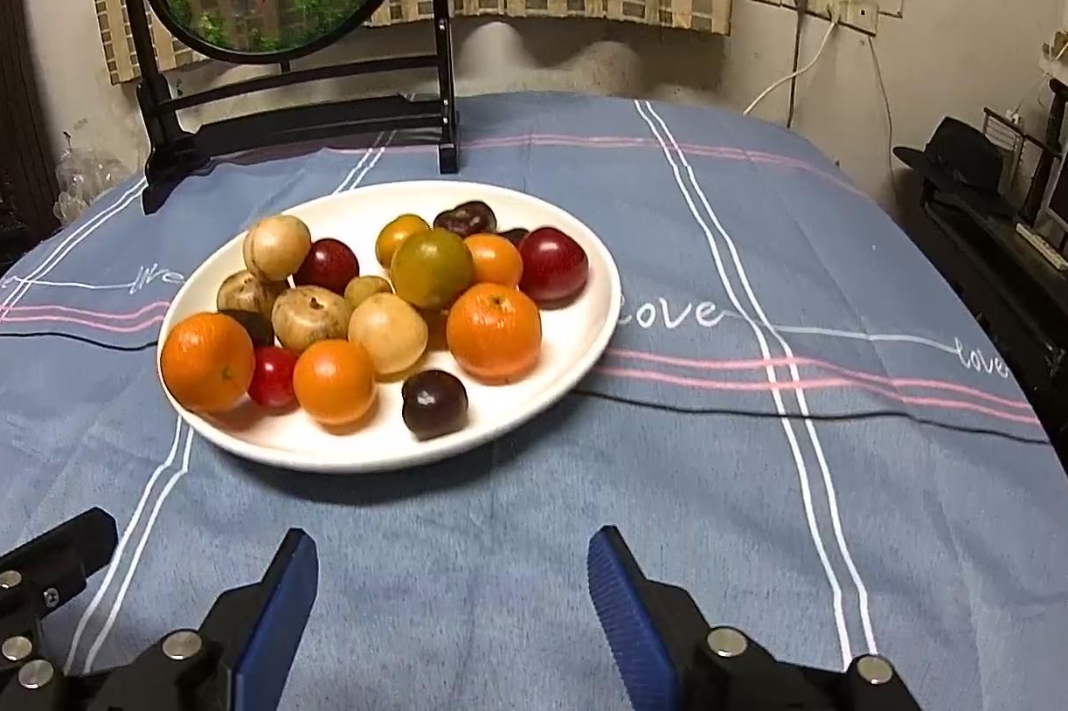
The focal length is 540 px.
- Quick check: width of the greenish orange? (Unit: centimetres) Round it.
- 4 cm.
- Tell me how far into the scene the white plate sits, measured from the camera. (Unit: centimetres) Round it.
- 22 cm.
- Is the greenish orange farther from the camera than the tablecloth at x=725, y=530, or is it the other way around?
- The greenish orange.
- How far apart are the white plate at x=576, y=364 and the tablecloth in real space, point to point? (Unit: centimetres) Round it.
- 9 cm.
